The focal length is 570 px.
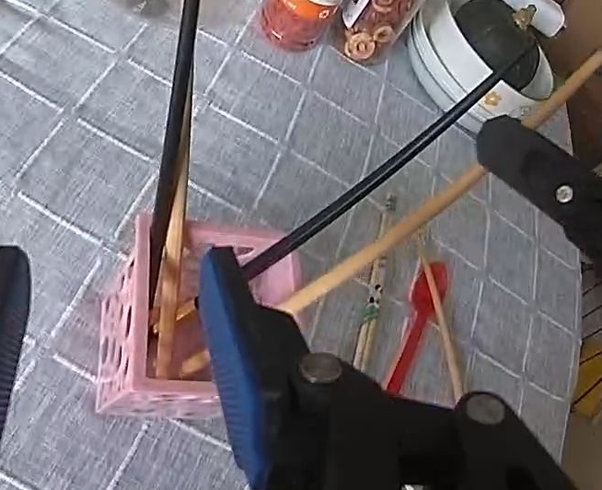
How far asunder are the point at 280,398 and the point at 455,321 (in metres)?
0.383

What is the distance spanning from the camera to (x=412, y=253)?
1.474 feet

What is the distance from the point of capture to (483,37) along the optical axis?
19.26 inches

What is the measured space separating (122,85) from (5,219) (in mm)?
139

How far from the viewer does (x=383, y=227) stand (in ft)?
1.442

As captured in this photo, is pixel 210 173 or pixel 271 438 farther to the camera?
pixel 210 173

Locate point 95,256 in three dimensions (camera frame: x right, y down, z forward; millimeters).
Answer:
(-119, 8, 316)

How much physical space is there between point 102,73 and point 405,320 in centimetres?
28.7

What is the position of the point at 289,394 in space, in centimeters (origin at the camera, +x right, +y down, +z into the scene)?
(-0.1, 2.3, 8.7)

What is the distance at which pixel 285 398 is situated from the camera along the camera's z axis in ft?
0.283

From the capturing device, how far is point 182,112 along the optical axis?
19.1cm

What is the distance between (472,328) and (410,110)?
212 mm

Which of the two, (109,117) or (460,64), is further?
(460,64)

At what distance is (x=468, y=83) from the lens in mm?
512

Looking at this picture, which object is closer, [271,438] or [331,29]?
[271,438]

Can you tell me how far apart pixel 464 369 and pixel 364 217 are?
145 mm

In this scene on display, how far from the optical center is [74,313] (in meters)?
0.296

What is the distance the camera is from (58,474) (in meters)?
0.258

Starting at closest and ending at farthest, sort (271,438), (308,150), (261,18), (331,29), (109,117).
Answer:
(271,438) → (109,117) → (308,150) → (261,18) → (331,29)

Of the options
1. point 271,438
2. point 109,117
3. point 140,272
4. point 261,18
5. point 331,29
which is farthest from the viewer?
point 331,29

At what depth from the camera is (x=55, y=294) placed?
0.966ft

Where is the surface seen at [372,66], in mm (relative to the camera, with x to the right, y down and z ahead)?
(75, -166, 531)

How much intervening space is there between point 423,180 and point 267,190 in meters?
0.162
